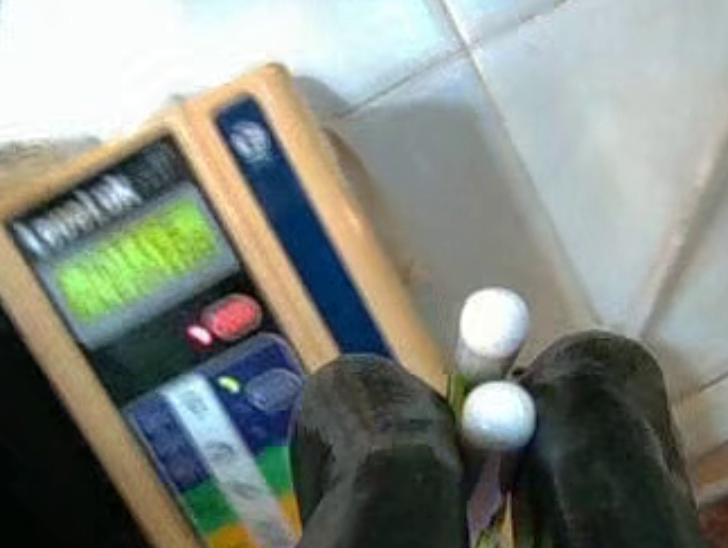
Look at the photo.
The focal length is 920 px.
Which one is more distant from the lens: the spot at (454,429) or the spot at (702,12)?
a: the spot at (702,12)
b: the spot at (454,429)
a: the spot at (702,12)
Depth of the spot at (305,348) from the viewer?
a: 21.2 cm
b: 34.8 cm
b: 34.8 cm
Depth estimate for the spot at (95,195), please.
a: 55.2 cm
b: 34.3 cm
b: 34.3 cm
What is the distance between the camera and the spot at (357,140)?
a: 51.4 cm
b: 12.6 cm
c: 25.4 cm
a: 51.4 cm
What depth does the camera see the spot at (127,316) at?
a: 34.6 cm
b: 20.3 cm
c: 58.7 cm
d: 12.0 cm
a: 34.6 cm
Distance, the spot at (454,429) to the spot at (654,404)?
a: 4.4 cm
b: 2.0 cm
b: 2.0 cm
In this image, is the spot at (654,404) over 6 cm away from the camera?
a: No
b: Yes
b: Yes
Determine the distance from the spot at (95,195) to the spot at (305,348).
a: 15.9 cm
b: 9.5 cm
b: 9.5 cm
